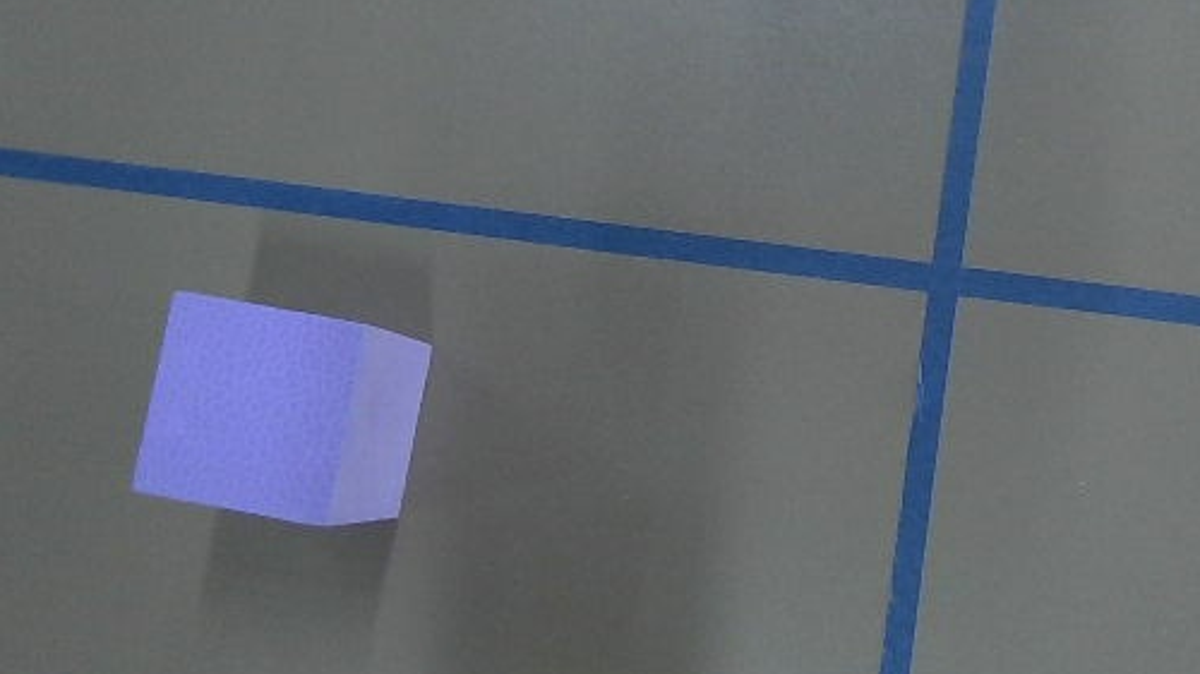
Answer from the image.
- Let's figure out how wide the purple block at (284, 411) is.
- It measures about 0.079 m.
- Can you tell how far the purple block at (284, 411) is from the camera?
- Depth: 0.325 m.
